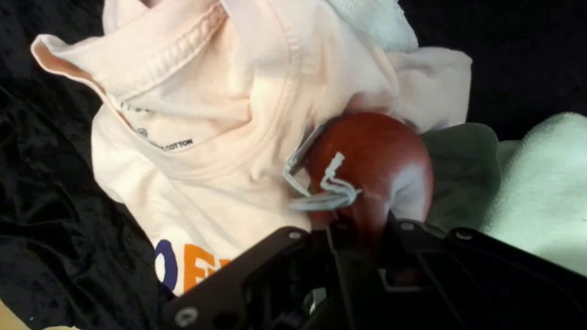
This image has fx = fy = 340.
The radish at (367, 141): less than 30 centimeters from camera? Write 1 for yes and 0 for no. 1
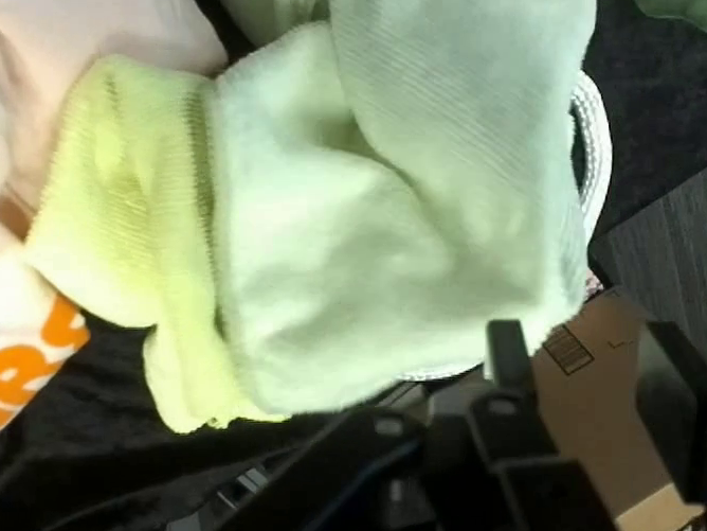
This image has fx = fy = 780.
The yellow cloth at (127, 189): less than 50 centimeters from camera? Write 1 for yes and 0 for no. 1
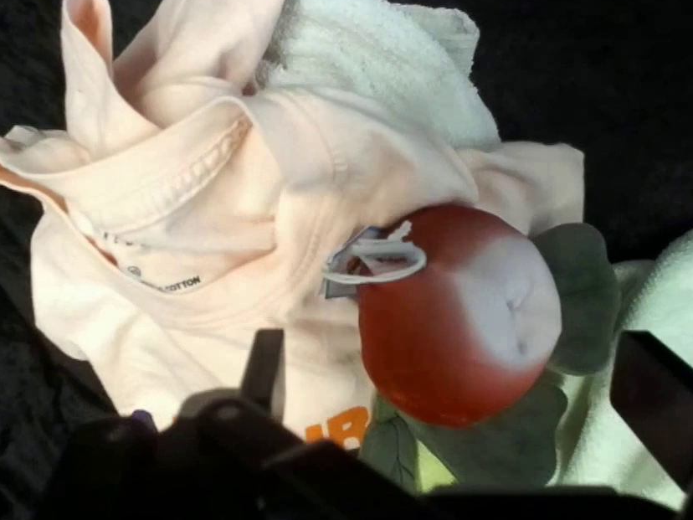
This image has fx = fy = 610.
The peach shirt at (333, 171): less than 40 centimeters from camera? Write 1 for yes and 0 for no. 1
